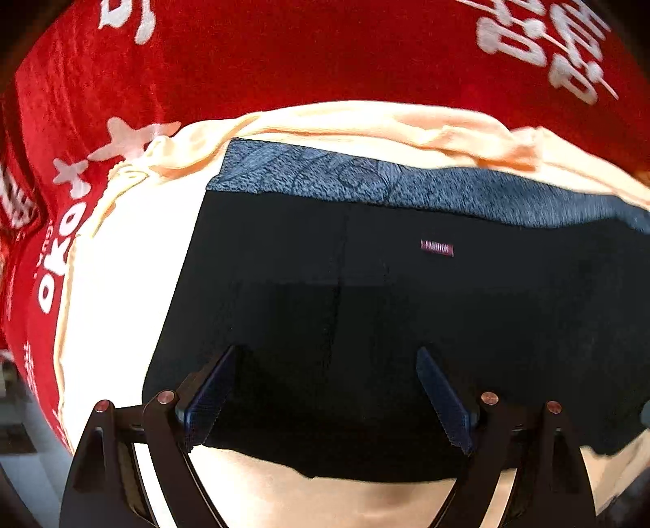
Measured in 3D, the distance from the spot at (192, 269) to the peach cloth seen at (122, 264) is 11.2 cm.
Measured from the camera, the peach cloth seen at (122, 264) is 17.5 cm away.
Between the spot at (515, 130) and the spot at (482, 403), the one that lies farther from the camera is the spot at (515, 130).
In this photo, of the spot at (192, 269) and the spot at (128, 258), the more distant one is the spot at (128, 258).
